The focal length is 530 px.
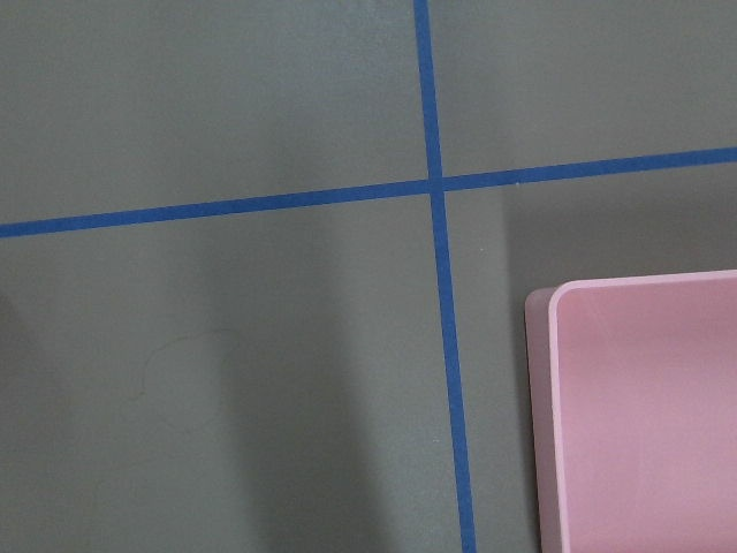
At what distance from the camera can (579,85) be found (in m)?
0.38

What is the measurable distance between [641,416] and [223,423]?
30.1 cm

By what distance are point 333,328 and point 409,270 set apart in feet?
0.23

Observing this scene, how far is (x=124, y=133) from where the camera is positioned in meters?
0.40

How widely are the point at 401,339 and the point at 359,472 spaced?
4.05 inches

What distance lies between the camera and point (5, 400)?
406 mm

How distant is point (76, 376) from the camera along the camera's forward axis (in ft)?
1.32

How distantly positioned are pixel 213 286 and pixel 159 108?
0.14 meters

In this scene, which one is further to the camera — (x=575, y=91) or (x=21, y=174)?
(x=21, y=174)

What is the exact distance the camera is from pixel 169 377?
0.40m

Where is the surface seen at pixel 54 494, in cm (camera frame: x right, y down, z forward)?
(-24.1, 16.8, 40.5)

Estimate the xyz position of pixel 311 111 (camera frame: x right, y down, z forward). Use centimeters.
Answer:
(-4.2, -11.9, 38.7)

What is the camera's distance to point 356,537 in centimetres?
39.1

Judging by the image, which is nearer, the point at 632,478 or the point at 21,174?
the point at 632,478

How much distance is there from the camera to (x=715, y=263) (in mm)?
372

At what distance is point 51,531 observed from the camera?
406 mm

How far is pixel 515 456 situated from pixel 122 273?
318 mm

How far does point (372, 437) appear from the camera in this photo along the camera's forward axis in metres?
0.39

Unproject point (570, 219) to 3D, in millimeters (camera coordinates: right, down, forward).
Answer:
(142, -39, 378)

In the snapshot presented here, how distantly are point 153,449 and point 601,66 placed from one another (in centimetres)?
42.9
